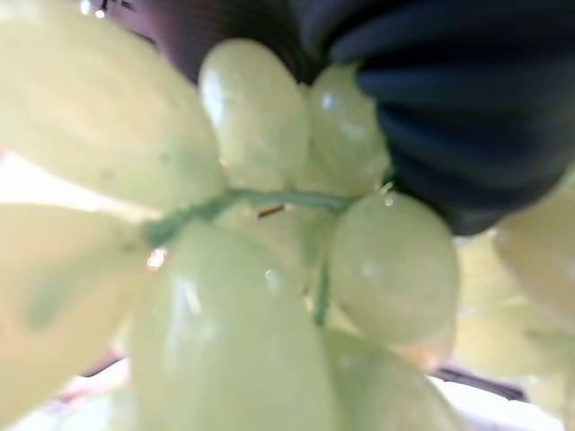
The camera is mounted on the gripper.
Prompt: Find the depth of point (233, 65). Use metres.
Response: Approx. 0.066 meters.

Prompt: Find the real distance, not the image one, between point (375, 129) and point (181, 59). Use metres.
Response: Approx. 0.051 meters.

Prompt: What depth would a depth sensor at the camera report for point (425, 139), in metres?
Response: Approx. 0.057 meters.

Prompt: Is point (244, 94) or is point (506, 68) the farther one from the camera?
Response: Point (244, 94).

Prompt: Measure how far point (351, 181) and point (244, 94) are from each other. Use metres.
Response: Approx. 0.034 meters.

